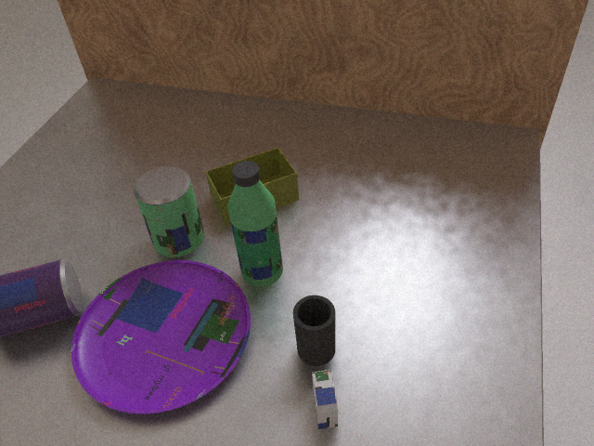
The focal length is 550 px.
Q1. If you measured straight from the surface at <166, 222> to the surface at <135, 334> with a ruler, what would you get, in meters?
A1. ~0.145 metres

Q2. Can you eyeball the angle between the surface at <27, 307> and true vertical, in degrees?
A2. ~32 degrees

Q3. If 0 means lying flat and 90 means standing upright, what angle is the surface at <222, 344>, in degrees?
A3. ~7 degrees

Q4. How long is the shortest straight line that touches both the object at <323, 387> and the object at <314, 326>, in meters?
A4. ~0.035 metres

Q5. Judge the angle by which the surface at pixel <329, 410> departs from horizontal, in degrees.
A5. ~89 degrees

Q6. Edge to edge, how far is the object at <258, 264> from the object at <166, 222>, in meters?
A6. ~0.072 metres

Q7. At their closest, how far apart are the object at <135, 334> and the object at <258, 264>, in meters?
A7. ~0.016 metres

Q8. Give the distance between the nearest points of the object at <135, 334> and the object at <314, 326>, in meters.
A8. ~0.057 metres

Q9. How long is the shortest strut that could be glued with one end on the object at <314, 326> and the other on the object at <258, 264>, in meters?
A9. ~0.091 metres

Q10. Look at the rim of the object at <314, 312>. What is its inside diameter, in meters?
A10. ~0.036 metres

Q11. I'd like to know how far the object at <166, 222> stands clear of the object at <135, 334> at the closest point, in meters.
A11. ~0.015 metres

